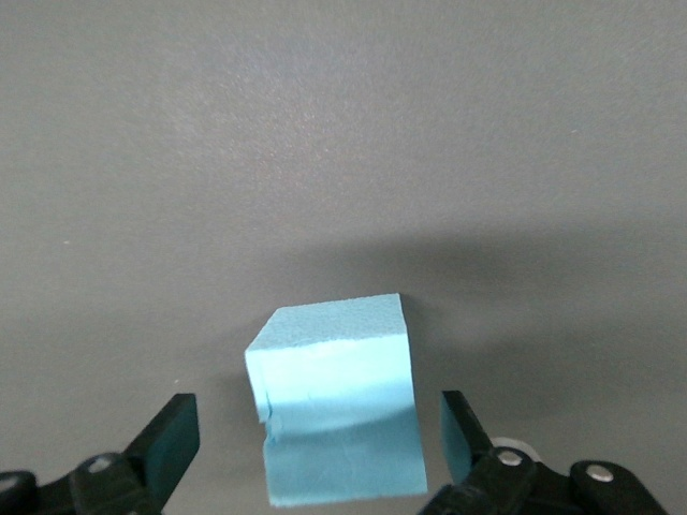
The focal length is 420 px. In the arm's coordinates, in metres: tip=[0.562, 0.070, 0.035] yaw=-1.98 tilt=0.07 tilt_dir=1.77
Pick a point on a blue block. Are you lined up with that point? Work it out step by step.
Blue block: at (338, 413)
Where the gripper would land: (320, 419)
Offset right in the image ~ 0.009 m
Offset up in the image ~ 0.015 m
Image right, in the arm's axes = (cos(yaw), sin(yaw)) = (cos(-1.98), sin(-1.98)) = (-0.398, -0.917)
Image up, in the arm's axes = (-sin(yaw), cos(yaw)) = (0.917, -0.398)
Move = offset right * image right + offset up * image up = 0.009 * (-0.398, -0.917) + 0.015 * (0.917, -0.398) = (0.010, -0.014) m
Target = tip + move = (0.562, 0.070) + (0.010, -0.014) = (0.572, 0.056) m
Length of the move = sqrt(0.010**2 + (-0.014)**2) = 0.017 m
Lined up (within 0.02 m)? 0.017 < 0.02, so yes
